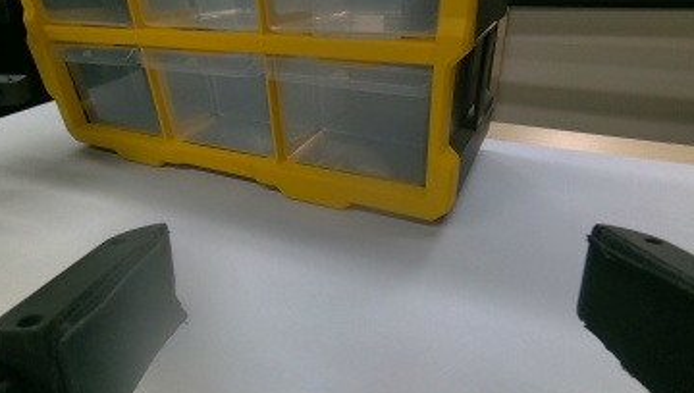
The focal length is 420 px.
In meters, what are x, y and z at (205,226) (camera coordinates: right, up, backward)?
(-0.102, -0.022, -0.298)

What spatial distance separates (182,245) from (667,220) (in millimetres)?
330

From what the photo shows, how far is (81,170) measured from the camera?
381 mm

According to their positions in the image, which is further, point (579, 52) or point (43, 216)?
point (579, 52)

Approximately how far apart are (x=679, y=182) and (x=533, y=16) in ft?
3.197

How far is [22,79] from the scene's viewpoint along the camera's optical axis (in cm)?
30.5

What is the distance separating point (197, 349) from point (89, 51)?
290 mm

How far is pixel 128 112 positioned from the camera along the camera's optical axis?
1.260 ft

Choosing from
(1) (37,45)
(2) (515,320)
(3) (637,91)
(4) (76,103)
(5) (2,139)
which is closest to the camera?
(2) (515,320)

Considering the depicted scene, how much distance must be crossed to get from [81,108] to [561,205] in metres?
0.442

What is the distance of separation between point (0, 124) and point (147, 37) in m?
0.325

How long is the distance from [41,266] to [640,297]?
315 millimetres

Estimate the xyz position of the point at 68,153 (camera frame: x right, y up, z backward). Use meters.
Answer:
(-0.283, 0.044, -0.417)

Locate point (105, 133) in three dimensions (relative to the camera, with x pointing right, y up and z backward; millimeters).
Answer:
(-231, 60, -394)

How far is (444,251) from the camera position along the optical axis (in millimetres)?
266

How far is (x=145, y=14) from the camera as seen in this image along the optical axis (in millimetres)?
321

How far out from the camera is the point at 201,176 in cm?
36.3

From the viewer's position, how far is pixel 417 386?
185mm

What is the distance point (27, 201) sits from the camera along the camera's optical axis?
0.336 metres

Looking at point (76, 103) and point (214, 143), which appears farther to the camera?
point (76, 103)

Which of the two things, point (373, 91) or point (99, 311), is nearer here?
point (99, 311)

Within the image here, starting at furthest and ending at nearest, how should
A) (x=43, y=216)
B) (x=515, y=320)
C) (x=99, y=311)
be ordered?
(x=43, y=216)
(x=515, y=320)
(x=99, y=311)

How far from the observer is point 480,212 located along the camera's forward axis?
0.301 meters
